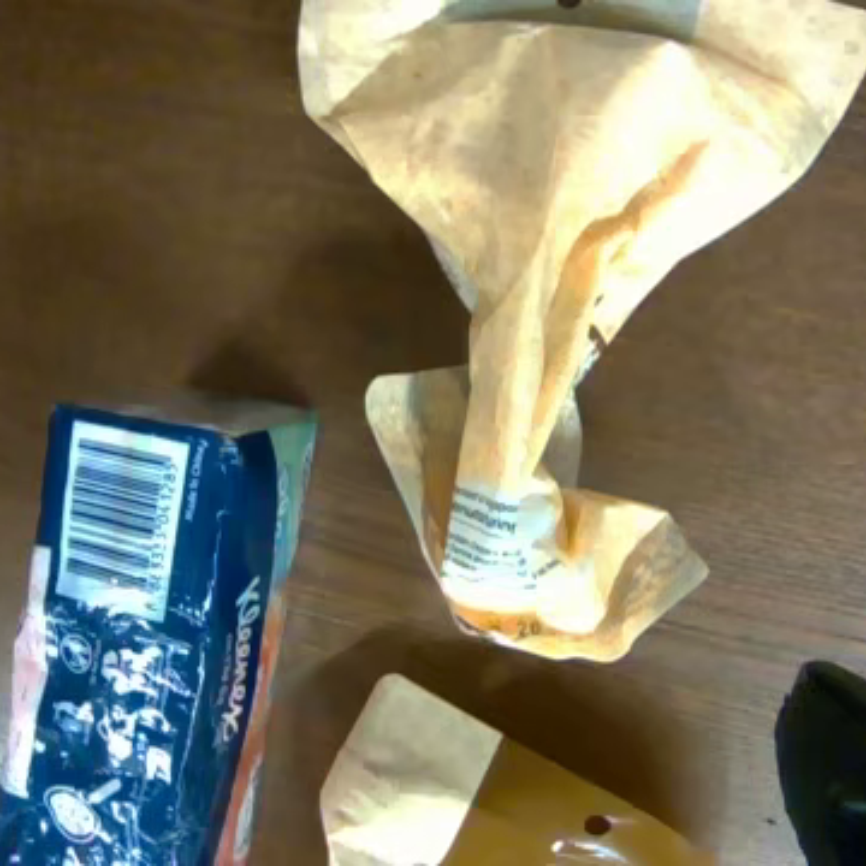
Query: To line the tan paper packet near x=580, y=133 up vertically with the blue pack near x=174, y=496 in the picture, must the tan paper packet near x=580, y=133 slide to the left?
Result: yes
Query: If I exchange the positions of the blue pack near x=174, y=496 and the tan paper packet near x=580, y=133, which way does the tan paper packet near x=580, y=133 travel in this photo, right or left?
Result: left
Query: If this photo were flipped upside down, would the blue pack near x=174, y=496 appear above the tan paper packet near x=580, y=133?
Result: yes
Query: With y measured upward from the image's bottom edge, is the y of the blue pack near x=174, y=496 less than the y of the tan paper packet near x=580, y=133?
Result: yes
